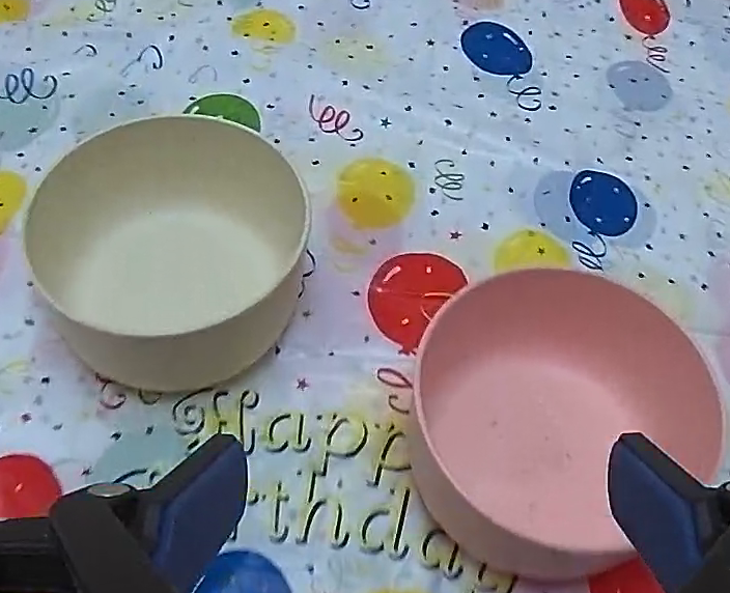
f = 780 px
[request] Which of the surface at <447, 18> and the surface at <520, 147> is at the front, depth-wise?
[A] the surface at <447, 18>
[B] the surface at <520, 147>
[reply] [B]
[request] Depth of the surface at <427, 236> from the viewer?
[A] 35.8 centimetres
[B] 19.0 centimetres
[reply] [A]
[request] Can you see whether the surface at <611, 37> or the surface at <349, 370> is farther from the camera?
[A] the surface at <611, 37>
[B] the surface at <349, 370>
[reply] [A]
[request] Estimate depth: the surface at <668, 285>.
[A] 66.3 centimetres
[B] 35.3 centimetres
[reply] [B]
